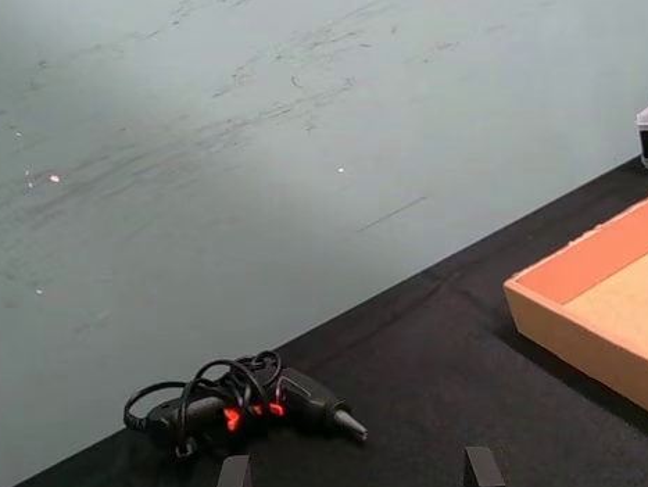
Which of the spot at pixel (490, 188) and the spot at pixel (233, 158) is the camera farther from?
(1) the spot at pixel (233, 158) (2) the spot at pixel (490, 188)
2
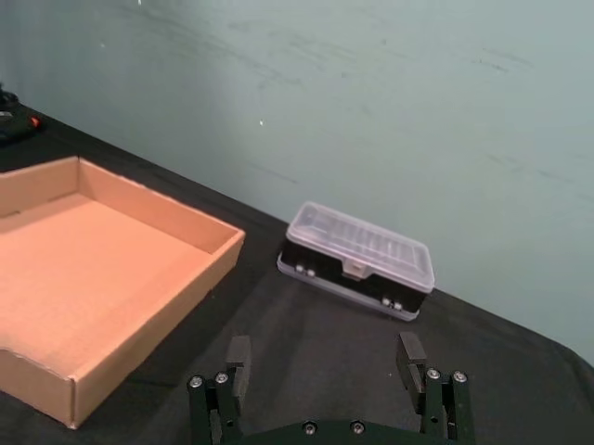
Which of the spot at pixel (348, 263) and the spot at pixel (265, 183) is the camera farther from?
(1) the spot at pixel (265, 183) (2) the spot at pixel (348, 263)
1
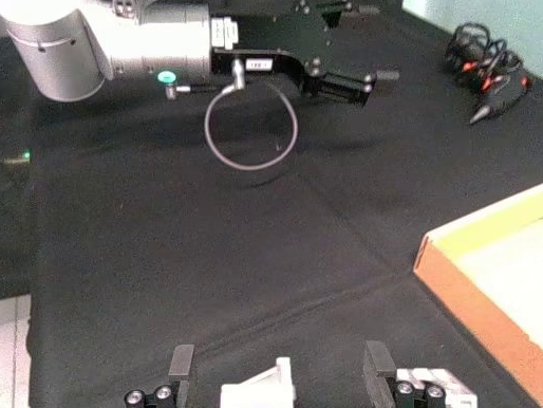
Which of the spot at pixel (15, 235) and the spot at pixel (34, 237) is the camera farther from?
(1) the spot at pixel (15, 235) (2) the spot at pixel (34, 237)
1
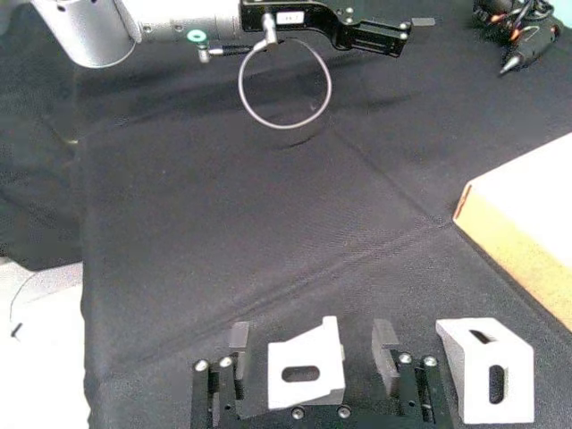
Which of the spot at pixel (140, 143) and the spot at pixel (313, 261) is the camera farther from?
(1) the spot at pixel (313, 261) (2) the spot at pixel (140, 143)
2
